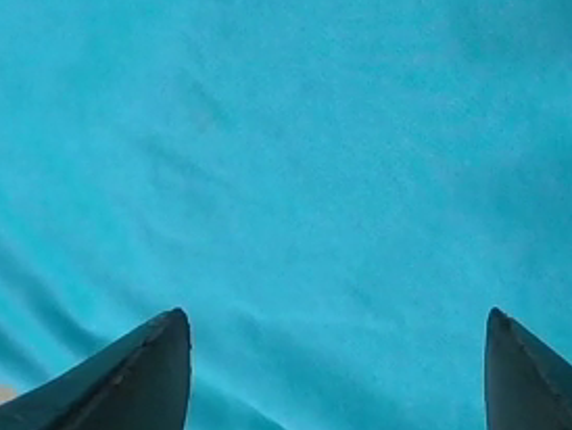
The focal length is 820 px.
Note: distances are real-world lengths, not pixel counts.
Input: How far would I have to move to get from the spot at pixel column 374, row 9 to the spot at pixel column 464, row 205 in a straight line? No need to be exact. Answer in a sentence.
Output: The 3D distance between the spot at pixel column 374, row 9 and the spot at pixel column 464, row 205 comes to 6 cm.
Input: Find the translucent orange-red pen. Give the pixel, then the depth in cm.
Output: I'd need a view that shows the translucent orange-red pen, and this one doesn't.
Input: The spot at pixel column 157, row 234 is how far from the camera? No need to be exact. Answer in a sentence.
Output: The camera depth at the spot at pixel column 157, row 234 is 27 cm.
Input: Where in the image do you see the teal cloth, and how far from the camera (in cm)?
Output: column 307, row 46, 22 cm
